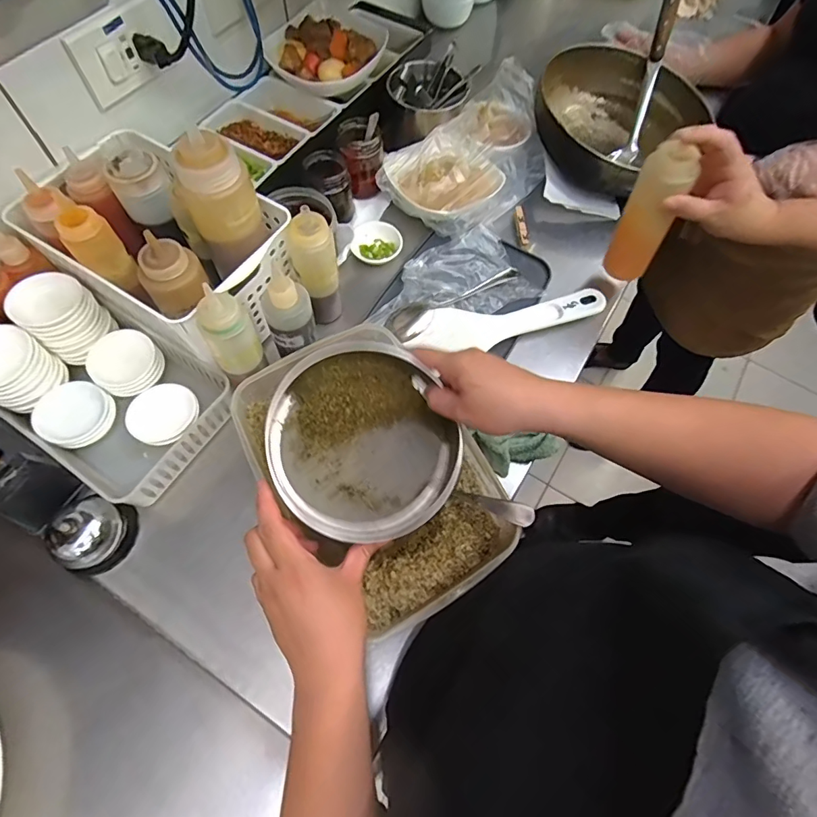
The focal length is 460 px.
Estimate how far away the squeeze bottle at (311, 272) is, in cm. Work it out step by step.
Endpoints: (306, 206), (321, 324)
Physical size ≈ 14.0 cm
Size in pixels = √((321 − 306)² + (324 − 206)²) = 119 px
Distance from the camera = focal length × physical size / size in pixels = 460 × 14.0 / 119 = 54.1 cm
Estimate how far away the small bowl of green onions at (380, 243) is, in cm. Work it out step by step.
Endpoints: (350, 244), (403, 244)
Physical size ≈ 7.5 cm
Size in pixels = 403 − 350 = 53 px
Distance from the camera = focal length × physical size / size in pixels = 460 × 7.5 / 53 = 65.1 cm
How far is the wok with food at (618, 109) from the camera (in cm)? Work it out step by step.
Endpoints: (557, 169), (668, 68)
Physical size ≈ 24.1 cm
Size in pixels = √((668 − 557)² + (169 − 68)²) = 150 px
Distance from the camera = focal length × physical size / size in pixels = 460 × 24.1 / 150 = 73.9 cm
